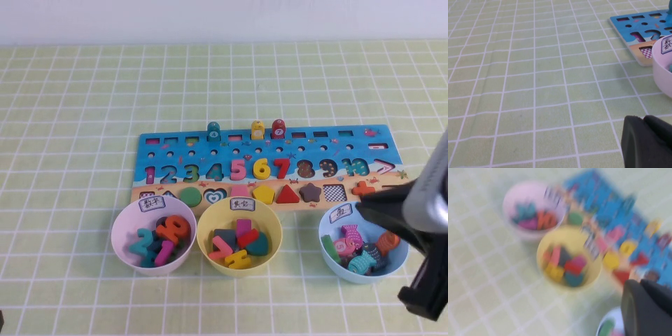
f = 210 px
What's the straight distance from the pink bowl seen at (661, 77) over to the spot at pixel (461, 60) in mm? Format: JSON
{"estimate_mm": 371}
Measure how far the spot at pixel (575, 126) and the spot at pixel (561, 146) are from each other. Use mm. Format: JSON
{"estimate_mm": 34}
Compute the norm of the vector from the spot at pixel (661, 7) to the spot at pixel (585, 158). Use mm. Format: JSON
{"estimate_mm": 458}
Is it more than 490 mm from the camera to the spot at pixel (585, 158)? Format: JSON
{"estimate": false}
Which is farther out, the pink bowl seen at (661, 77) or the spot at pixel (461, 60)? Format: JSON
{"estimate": "spot at pixel (461, 60)"}
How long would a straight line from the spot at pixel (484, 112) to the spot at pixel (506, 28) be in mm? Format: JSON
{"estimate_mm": 275}
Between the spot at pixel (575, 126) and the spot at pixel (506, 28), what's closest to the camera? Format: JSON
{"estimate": "spot at pixel (575, 126)"}
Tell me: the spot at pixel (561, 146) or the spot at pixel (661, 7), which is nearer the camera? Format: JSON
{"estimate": "spot at pixel (561, 146)"}
